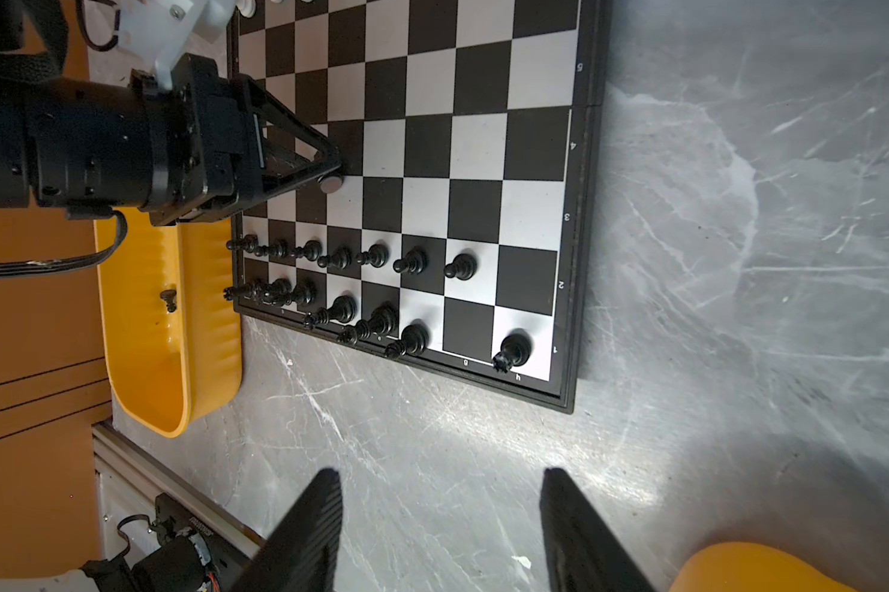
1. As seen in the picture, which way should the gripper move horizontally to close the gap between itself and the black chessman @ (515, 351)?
Right
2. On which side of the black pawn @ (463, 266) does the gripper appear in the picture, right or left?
Left
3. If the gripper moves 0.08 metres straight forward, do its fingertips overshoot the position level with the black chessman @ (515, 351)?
No
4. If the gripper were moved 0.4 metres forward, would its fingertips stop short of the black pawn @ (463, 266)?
No
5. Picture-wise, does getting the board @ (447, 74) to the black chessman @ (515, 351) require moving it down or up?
Down
